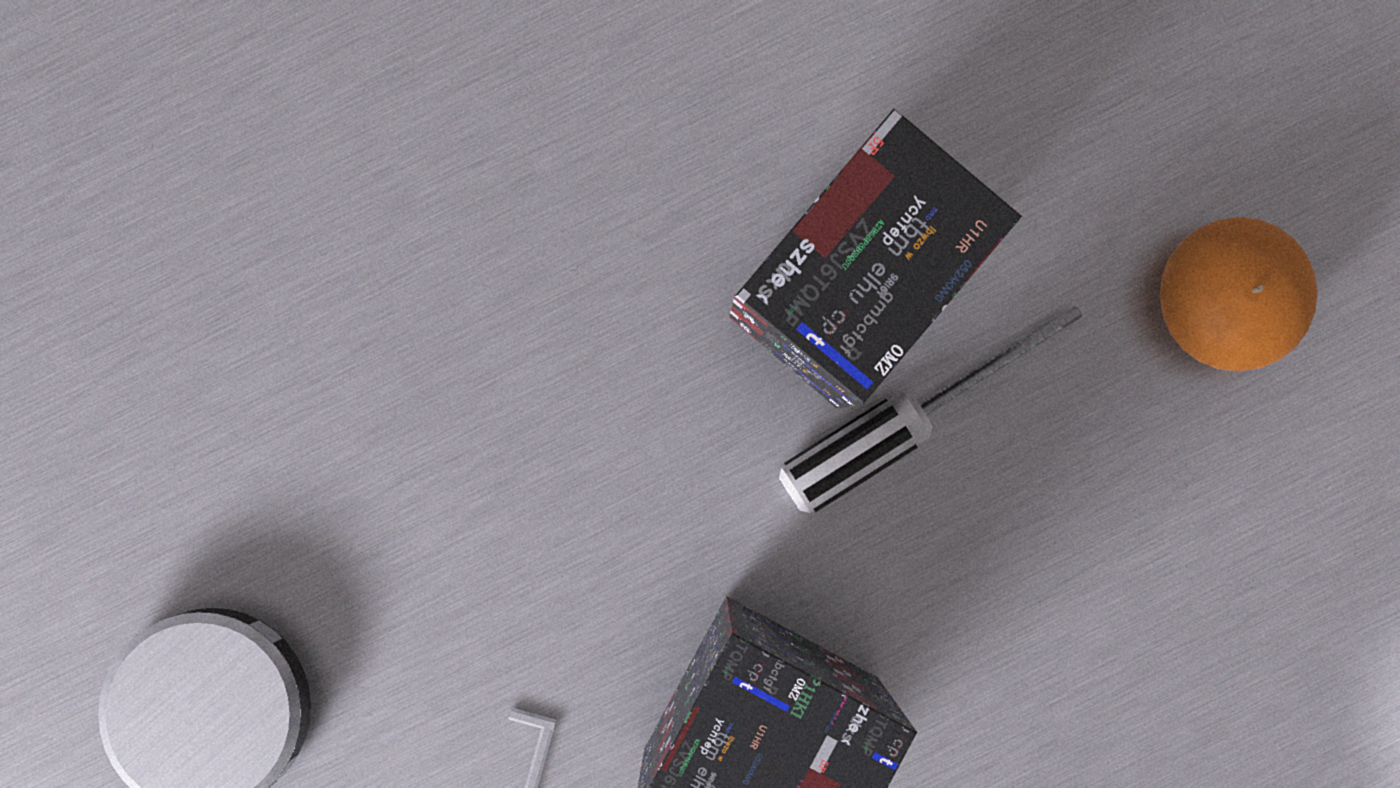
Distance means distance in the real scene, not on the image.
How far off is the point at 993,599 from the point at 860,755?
0.205 m

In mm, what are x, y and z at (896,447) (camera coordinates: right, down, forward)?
(83, 23, 1014)

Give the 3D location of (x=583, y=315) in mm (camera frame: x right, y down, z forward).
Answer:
(-51, -34, 1036)

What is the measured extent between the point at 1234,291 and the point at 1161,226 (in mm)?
70

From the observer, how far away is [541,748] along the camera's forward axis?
1.029 m

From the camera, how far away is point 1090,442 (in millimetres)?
1035

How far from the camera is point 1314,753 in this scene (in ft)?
3.390

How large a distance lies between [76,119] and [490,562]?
264 mm

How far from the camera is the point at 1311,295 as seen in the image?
987mm

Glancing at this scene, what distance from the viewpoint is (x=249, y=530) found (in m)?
1.035

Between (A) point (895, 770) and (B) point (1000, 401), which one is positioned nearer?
(A) point (895, 770)

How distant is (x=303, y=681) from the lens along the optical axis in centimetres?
102.0

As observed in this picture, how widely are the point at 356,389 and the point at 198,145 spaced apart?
12.6 cm

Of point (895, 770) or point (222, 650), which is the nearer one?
point (895, 770)

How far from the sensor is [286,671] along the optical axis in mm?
1002

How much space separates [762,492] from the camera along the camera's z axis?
1035 millimetres
